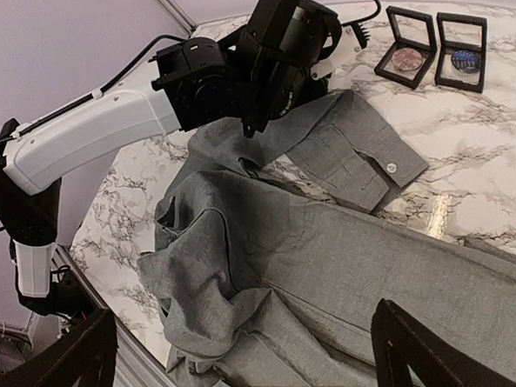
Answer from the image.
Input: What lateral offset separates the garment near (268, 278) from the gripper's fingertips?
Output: 34 mm right
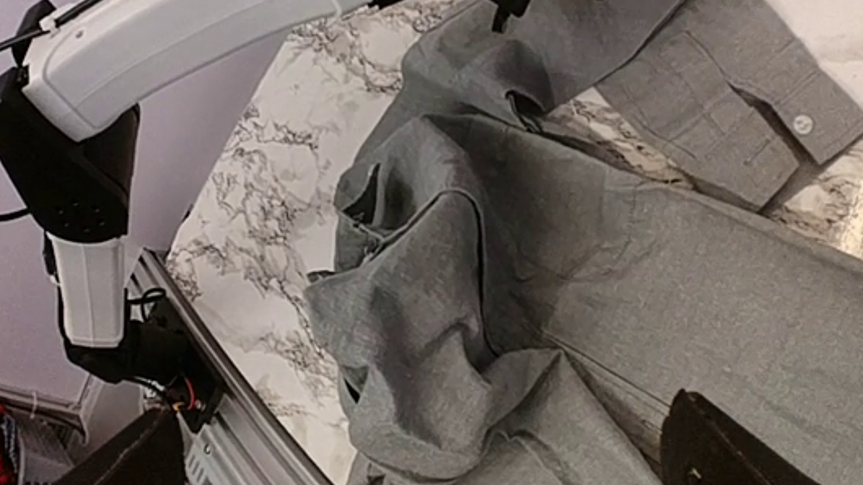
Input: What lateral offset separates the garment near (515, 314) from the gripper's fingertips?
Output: 64 mm right
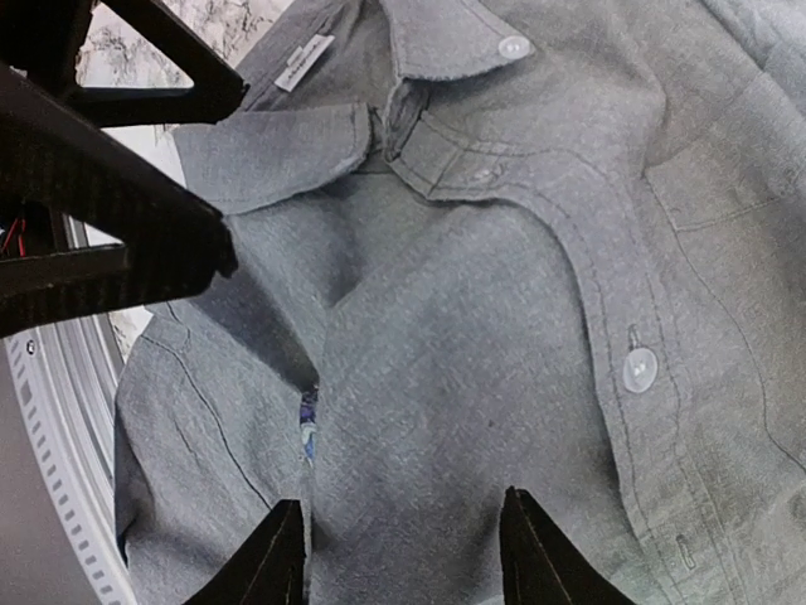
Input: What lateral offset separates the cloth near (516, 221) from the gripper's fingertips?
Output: 27 mm right
